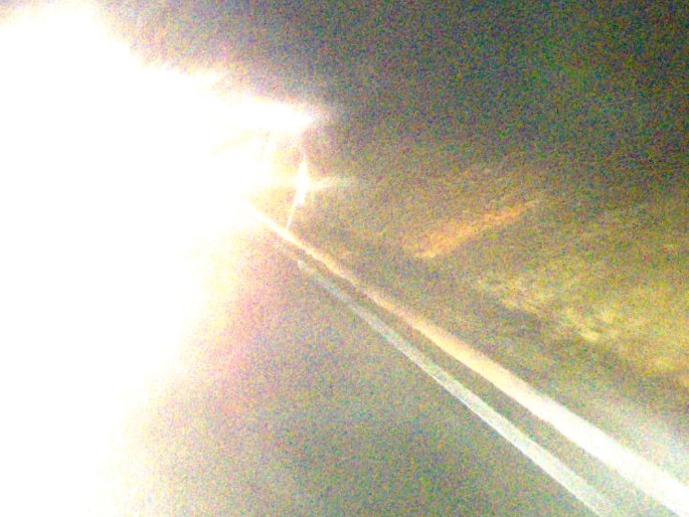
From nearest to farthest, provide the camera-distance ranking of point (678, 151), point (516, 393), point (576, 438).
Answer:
point (576, 438)
point (516, 393)
point (678, 151)

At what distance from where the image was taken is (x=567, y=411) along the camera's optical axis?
9244 mm

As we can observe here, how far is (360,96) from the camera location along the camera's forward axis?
178 feet

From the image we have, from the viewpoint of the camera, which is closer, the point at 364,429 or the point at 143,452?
the point at 143,452

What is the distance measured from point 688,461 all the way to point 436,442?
4.93 feet

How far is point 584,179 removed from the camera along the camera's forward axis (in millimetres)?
20386

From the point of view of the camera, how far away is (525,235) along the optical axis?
729 inches

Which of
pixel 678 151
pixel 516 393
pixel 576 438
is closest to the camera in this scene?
pixel 576 438

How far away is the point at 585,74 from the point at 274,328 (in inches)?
479

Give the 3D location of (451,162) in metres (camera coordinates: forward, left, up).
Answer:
(31.59, -2.05, 1.78)

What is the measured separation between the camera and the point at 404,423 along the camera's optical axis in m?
9.08

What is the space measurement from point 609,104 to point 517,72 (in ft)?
16.9

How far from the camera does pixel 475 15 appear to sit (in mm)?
35372

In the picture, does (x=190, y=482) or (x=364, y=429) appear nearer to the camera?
(x=190, y=482)

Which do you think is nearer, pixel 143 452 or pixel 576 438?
pixel 143 452

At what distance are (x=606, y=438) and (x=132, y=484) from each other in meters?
2.58

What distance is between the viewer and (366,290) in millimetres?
17285

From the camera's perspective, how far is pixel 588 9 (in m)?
26.3

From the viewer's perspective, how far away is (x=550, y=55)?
94.0 ft

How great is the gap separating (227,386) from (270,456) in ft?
8.03

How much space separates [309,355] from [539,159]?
13141 mm

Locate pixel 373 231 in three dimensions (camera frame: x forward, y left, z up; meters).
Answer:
(26.38, -0.46, 0.41)

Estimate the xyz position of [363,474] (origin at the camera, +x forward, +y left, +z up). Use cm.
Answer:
(770, -9, -95)
